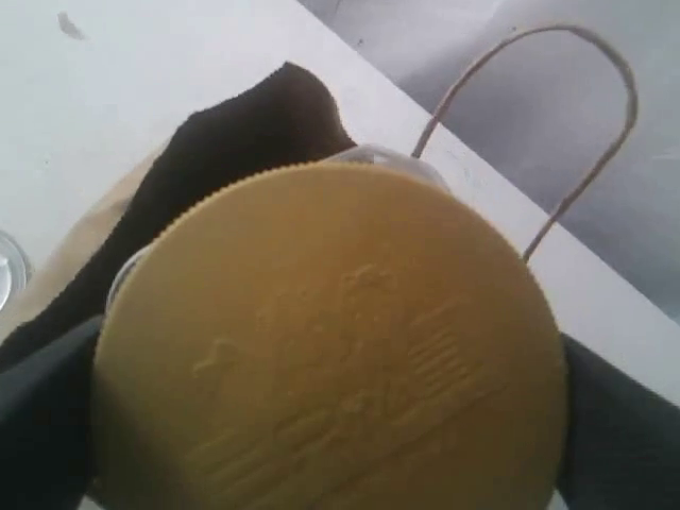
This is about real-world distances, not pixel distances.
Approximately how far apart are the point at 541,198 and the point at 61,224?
58.4 cm

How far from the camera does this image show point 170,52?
0.541 metres

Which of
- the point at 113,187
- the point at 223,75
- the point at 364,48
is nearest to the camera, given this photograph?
the point at 113,187

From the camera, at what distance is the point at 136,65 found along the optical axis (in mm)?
521

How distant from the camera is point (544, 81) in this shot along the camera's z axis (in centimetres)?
59.8

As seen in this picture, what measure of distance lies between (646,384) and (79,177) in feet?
1.965

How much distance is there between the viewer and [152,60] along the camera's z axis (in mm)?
530

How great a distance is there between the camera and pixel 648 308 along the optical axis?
599 mm

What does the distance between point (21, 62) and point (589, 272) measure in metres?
0.620

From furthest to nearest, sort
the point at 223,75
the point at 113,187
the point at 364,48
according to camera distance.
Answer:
the point at 364,48 → the point at 223,75 → the point at 113,187

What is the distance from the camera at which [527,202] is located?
61.3 centimetres

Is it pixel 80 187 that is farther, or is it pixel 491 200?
pixel 491 200

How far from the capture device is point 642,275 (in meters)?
0.743

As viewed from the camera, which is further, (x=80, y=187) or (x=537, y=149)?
(x=537, y=149)

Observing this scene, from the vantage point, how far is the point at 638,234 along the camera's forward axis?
697 millimetres

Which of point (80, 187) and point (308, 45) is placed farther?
point (308, 45)

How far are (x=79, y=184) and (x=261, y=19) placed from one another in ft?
0.934

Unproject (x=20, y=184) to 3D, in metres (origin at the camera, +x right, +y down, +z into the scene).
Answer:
(-0.267, -0.040, 0.443)

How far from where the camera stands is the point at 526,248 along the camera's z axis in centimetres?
58.4

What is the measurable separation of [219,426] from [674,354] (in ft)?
2.127

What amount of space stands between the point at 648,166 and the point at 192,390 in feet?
2.185

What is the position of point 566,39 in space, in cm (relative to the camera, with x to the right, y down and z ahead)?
(23.6, -19.9, 54.9)

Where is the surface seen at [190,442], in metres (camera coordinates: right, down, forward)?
(-0.022, 0.031, 0.078)
